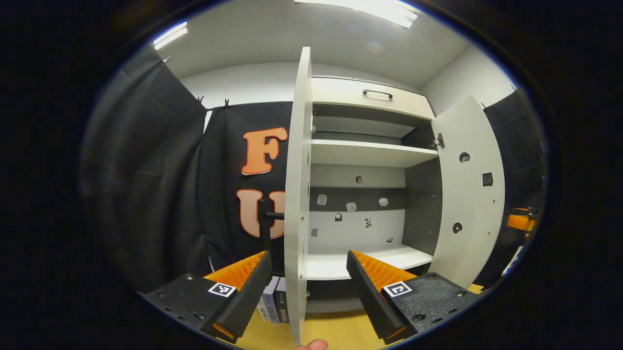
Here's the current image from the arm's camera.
Q1. i need the depth for the point at (x=259, y=240)
A1. Approximately 81.2 centimeters.

Q2. Can you see the shoe cabinet? (Y/N)
A2. Y

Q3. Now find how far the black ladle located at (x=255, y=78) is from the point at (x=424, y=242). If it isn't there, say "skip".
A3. skip

Q4. what is distance of the point at (x=271, y=129) to the camera
A4. Roughly 89.3 centimeters.

